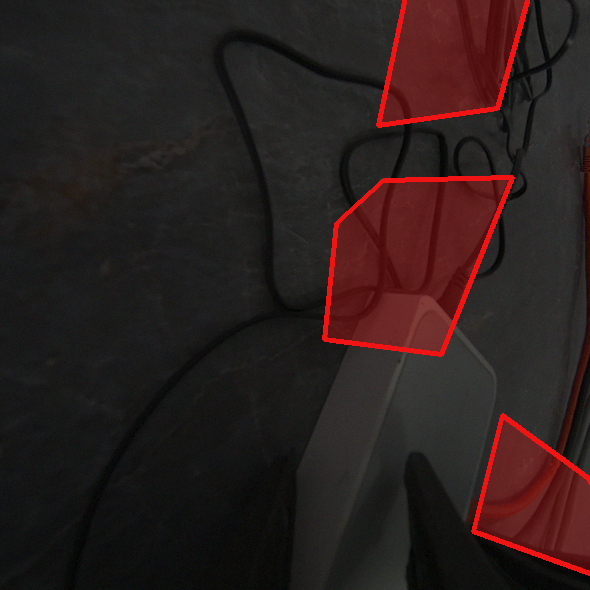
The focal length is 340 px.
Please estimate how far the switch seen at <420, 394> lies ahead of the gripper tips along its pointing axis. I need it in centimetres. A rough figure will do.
2 cm

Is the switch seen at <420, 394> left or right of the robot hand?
Right

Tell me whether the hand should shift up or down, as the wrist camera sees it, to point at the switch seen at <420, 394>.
Up

